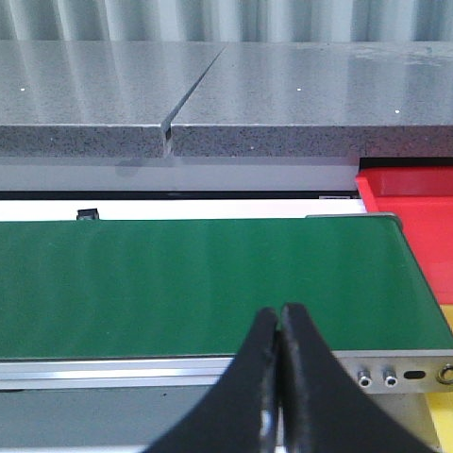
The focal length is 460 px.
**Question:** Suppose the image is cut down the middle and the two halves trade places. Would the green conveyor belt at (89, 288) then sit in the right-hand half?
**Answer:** yes

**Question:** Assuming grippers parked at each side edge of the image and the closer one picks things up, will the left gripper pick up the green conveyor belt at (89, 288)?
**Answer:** yes

